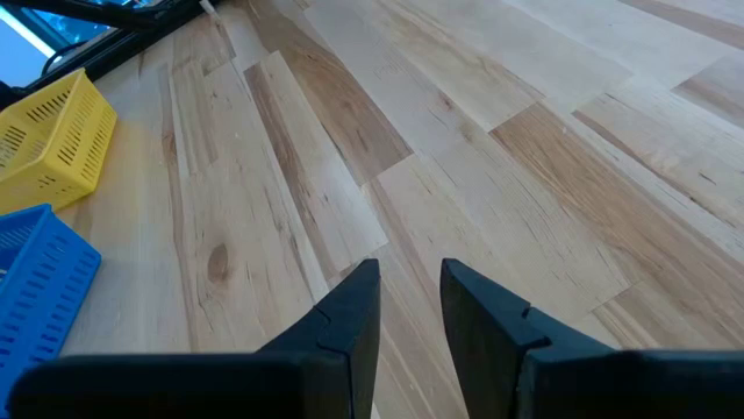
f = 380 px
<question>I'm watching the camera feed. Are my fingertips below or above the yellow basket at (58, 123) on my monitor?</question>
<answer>below</answer>
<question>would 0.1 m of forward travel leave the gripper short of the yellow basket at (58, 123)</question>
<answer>yes</answer>
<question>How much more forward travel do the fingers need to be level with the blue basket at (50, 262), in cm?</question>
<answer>~13.8 cm</answer>
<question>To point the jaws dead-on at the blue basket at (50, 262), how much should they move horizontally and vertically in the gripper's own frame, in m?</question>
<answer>left by 0.242 m, then down by 0.072 m</answer>
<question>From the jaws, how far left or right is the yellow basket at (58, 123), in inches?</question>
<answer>left by 12.2 in</answer>
